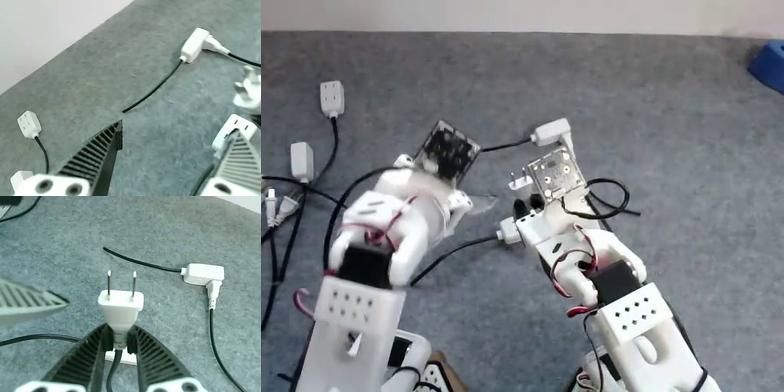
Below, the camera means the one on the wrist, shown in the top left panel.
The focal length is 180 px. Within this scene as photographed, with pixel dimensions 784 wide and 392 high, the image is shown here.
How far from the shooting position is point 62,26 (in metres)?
0.398

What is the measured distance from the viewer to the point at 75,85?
1.211 ft

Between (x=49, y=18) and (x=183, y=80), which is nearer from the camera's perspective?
(x=183, y=80)

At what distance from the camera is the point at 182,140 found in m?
0.247

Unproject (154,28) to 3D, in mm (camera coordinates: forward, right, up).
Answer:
(361, 48, 136)

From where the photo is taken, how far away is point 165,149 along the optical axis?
0.250 meters

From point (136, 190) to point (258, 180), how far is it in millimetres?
192

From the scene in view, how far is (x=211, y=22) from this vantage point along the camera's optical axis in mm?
317

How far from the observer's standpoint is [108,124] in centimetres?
30.1

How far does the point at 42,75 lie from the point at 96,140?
1.223 ft

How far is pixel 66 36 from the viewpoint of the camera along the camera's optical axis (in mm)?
416

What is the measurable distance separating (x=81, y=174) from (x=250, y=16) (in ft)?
1.123

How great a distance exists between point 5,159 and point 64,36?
0.909 ft

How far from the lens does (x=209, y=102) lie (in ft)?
0.842

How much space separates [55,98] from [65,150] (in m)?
0.114

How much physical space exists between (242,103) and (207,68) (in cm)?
17.9

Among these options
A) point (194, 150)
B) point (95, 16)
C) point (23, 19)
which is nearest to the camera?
point (194, 150)

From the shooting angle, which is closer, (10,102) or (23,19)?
(23,19)

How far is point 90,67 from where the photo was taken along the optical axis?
1.233ft

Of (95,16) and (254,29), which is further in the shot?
(95,16)

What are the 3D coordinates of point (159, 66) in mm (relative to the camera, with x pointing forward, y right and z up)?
(316, 49, 54)

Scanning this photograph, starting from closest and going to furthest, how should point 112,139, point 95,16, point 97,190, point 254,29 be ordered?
point 97,190 < point 112,139 < point 254,29 < point 95,16

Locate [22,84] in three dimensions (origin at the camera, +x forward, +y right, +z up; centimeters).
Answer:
(43.5, -25.4, 3.0)
